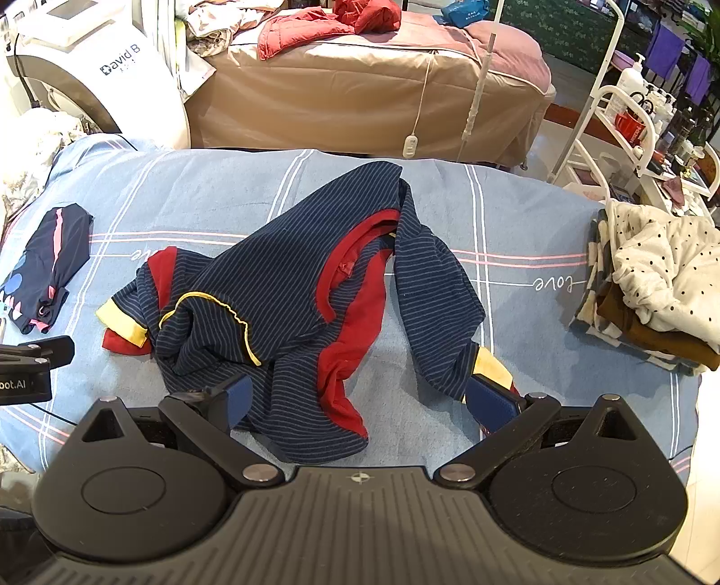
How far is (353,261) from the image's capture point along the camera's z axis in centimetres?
38.9

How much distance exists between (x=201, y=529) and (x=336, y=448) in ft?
0.955

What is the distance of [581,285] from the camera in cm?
40.2

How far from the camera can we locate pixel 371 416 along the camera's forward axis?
1.133 ft

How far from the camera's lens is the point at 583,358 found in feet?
1.219

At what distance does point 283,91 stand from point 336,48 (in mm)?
232

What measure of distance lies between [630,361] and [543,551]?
1.574 ft

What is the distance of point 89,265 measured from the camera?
0.398 meters

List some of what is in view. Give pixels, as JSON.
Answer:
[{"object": "white trolley", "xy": [630, 126]}, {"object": "yellow cuff", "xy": [493, 367]}]

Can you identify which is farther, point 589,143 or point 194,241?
point 589,143

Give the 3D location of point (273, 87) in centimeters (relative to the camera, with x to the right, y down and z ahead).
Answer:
(-29.9, -70.0, 90.0)

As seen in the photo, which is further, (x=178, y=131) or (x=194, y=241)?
(x=178, y=131)

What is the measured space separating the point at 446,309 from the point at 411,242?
0.092 metres

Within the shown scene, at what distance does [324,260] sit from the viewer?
1.239ft

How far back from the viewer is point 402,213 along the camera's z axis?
40.9 cm

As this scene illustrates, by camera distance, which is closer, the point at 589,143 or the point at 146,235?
the point at 146,235

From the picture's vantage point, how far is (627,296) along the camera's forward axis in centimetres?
27.8

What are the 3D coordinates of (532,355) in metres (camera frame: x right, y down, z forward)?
(0.213, 0.069, 0.384)
